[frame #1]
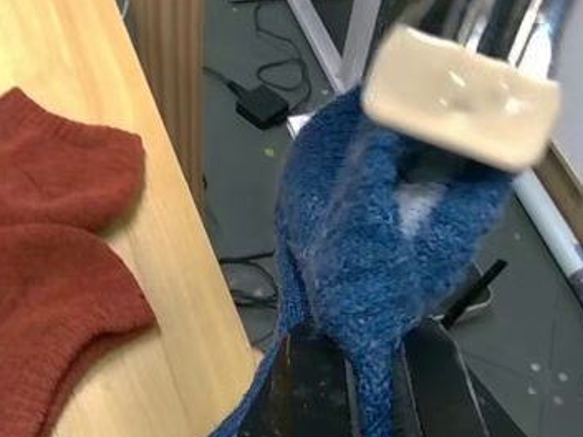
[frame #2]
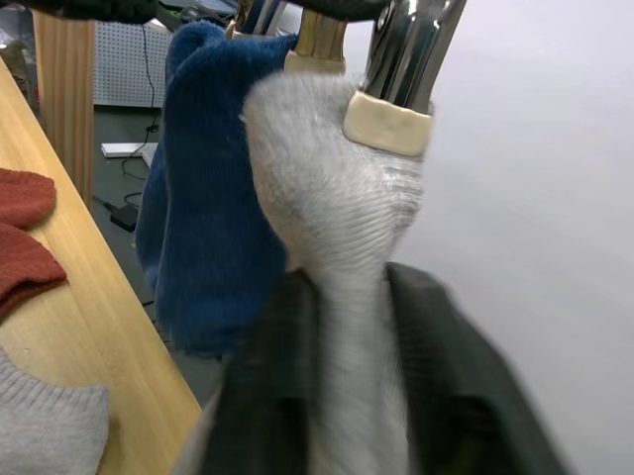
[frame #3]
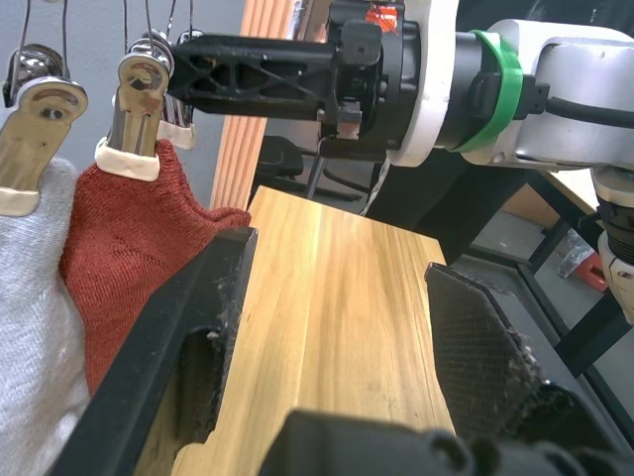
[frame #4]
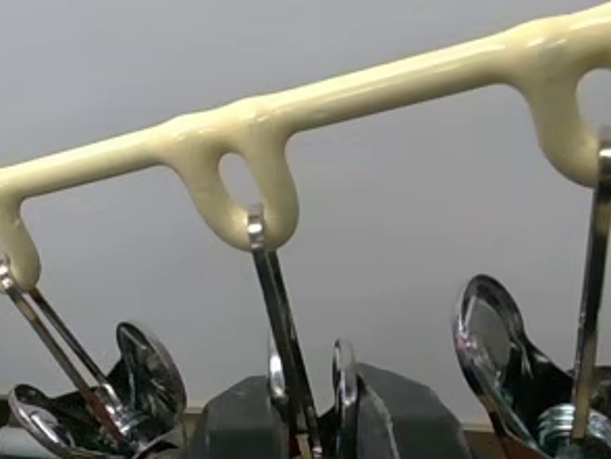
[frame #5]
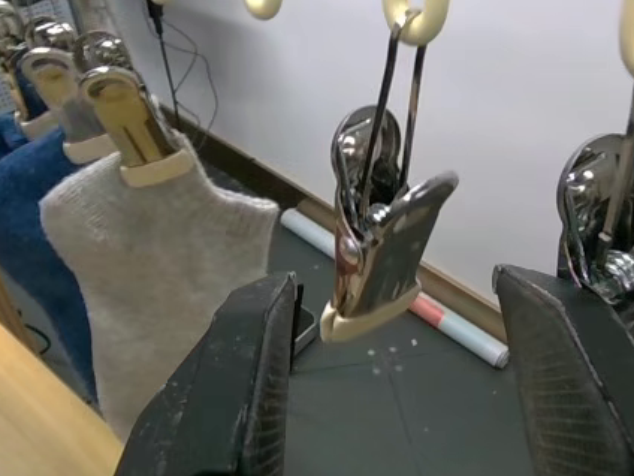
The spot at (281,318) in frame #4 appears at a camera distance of 105 mm.
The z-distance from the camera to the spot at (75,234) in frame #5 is 202 mm.
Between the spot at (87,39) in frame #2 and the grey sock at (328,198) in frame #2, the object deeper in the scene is the spot at (87,39) in frame #2.
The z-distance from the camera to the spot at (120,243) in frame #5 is 210 mm.
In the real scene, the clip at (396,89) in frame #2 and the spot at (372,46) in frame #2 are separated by 11 mm, point to point.
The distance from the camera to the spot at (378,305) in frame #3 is 424 mm.
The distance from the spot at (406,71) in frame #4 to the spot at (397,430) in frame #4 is 42 mm.
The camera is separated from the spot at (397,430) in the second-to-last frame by 81 mm.
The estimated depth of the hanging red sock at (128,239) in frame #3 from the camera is 124 mm.
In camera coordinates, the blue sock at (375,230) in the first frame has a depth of 82 mm.
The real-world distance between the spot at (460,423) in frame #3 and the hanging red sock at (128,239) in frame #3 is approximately 106 mm.
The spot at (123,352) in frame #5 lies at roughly 239 mm from the camera.
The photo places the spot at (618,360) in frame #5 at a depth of 68 mm.
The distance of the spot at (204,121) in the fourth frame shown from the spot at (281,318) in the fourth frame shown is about 27 mm.
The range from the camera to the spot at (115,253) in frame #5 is 212 mm.
